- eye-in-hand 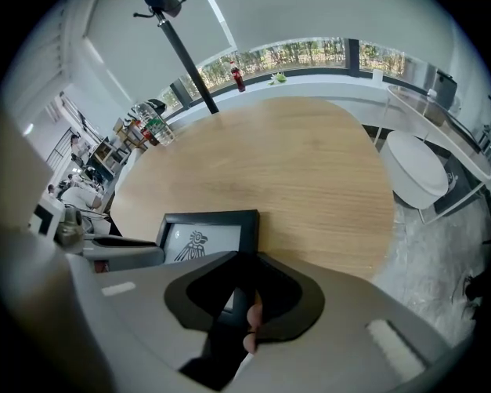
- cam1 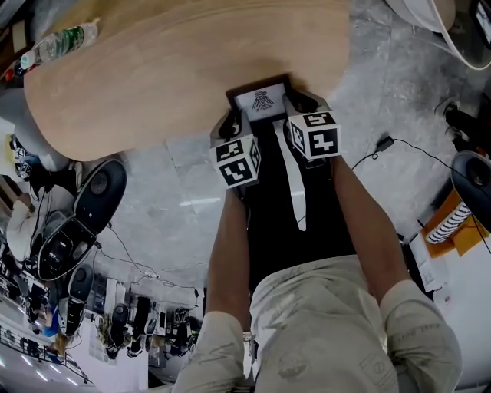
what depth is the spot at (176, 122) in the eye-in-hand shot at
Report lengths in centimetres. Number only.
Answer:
107.2
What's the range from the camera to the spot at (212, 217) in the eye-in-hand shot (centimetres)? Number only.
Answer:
13.2
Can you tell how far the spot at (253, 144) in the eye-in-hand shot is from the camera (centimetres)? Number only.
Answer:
20.1
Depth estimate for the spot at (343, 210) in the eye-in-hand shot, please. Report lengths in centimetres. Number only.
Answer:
10.0
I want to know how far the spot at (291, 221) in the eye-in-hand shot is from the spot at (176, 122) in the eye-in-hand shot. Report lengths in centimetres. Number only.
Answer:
151.6
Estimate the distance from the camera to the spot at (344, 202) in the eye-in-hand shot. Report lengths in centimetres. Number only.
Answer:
10.3
